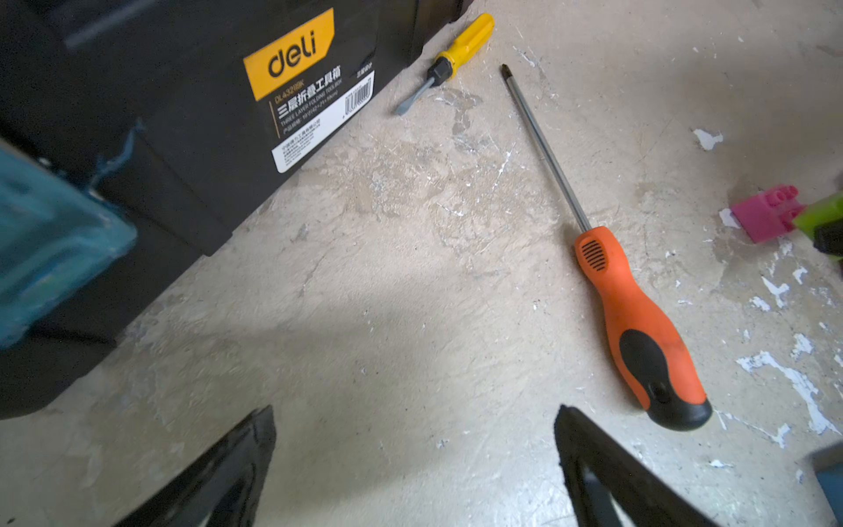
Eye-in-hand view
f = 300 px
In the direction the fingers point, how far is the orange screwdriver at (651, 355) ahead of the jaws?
About 5.3 cm
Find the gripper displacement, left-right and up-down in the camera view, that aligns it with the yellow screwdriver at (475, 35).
Right: 4.6 cm, up: 13.0 cm
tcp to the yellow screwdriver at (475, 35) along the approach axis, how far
About 22.1 cm
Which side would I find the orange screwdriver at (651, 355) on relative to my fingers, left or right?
Right
